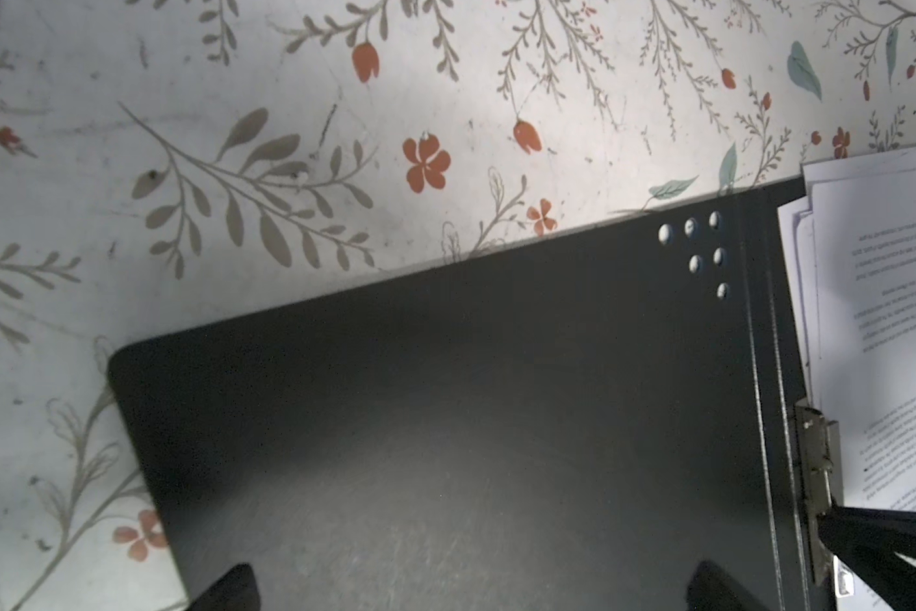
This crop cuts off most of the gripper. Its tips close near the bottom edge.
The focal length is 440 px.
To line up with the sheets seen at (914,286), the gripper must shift right.
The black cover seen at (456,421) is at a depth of 14.7 cm.
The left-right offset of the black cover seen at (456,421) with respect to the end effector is 0.4 cm left.
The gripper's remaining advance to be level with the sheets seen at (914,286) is 19.0 cm.
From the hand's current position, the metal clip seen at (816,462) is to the right.
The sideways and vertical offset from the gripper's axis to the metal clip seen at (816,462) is 18.4 cm right and 7.0 cm down.
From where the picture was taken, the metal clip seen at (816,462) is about 23.0 cm away.
